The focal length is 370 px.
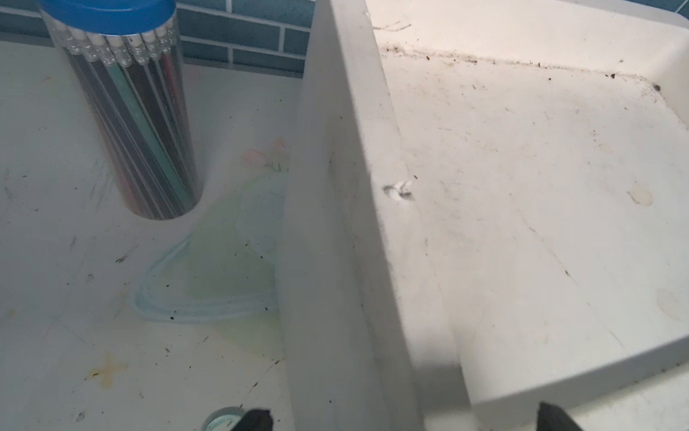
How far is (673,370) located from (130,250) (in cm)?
38.7

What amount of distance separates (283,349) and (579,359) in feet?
0.841

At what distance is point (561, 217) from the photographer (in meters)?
0.154

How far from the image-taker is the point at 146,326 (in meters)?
0.334

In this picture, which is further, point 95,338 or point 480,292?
point 95,338

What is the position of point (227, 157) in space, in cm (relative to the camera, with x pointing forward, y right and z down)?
(42.5, -12.2, -5.9)

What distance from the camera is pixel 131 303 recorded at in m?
0.340

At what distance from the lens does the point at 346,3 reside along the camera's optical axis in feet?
0.451

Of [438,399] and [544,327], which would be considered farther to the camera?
[544,327]

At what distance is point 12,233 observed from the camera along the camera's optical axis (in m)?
0.351

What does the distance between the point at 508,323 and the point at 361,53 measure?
10.5 cm

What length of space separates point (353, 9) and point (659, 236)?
0.571 feet

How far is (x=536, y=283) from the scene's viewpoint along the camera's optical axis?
138 mm

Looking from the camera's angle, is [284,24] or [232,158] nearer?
[232,158]

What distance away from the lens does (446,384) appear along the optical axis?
92 millimetres

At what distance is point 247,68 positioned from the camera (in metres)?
0.520

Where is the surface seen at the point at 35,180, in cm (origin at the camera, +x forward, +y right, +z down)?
(37.6, -26.7, -3.1)
